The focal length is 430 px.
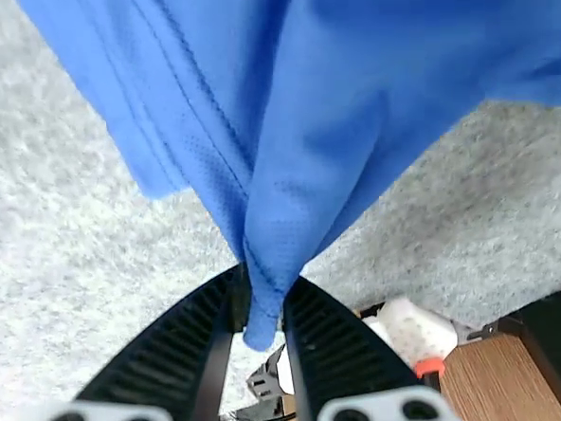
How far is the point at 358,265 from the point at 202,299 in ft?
0.420

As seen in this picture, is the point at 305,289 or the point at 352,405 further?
the point at 305,289

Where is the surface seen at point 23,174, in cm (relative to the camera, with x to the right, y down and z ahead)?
(-9.7, -1.3, 16.2)

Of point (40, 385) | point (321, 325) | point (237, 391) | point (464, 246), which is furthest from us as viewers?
point (237, 391)

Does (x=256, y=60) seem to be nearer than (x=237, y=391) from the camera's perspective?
Yes

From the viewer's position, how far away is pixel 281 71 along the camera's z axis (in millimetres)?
133

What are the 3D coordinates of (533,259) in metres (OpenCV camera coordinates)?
(0.140, 0.027, 0.241)

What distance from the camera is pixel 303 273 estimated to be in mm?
220

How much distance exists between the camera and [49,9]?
0.120 meters

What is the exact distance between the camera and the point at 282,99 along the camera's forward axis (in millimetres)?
134

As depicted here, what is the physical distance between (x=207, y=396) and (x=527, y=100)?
0.152m

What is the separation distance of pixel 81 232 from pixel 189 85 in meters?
0.090

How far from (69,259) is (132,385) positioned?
12.9 centimetres

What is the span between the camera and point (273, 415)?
320mm

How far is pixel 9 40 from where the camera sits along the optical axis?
5.14 inches

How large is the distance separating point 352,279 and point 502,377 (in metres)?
0.215

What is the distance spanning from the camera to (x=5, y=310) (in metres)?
0.210

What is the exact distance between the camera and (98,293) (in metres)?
0.211

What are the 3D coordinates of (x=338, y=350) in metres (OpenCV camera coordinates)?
(0.013, 0.030, 0.094)

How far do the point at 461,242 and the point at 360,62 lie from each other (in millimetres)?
129

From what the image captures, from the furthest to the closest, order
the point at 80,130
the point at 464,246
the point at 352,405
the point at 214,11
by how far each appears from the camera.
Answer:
the point at 464,246, the point at 80,130, the point at 214,11, the point at 352,405

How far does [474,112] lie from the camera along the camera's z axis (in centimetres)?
17.2

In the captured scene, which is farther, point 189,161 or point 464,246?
point 464,246
